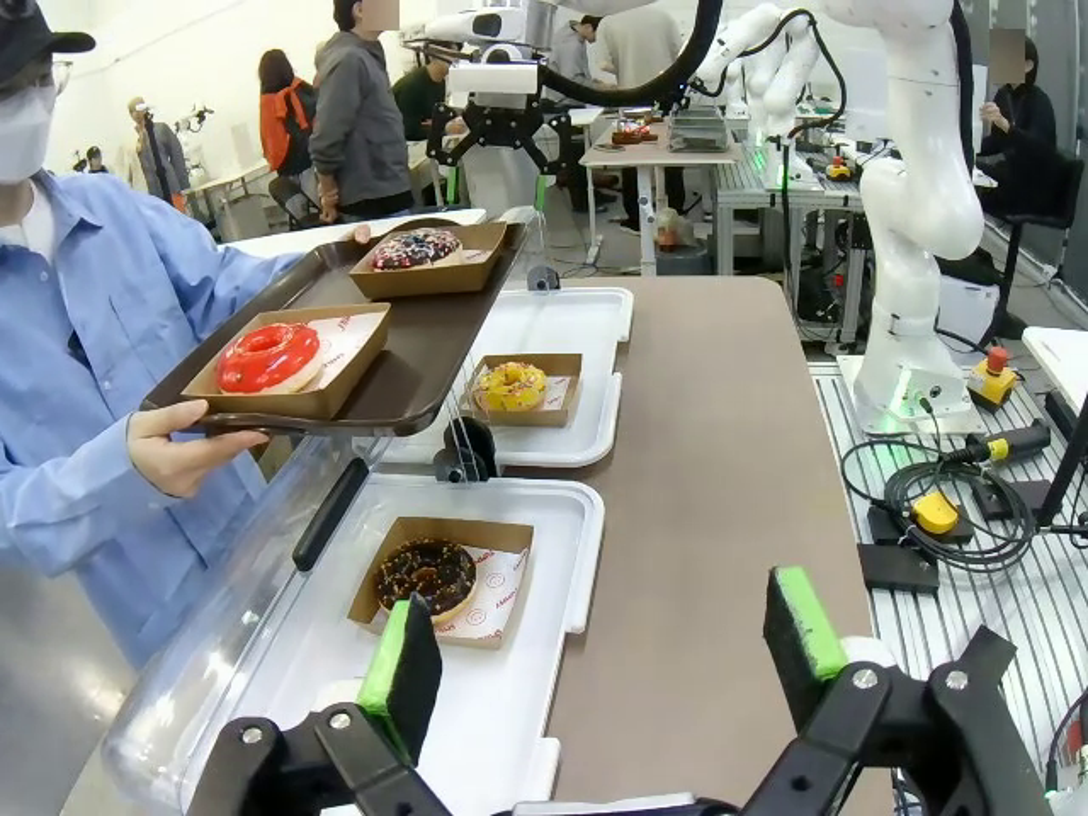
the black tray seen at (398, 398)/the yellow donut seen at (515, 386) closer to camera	The black tray
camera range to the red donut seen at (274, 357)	17.2in
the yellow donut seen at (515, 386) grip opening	3.6in
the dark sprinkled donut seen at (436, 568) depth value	21.3in
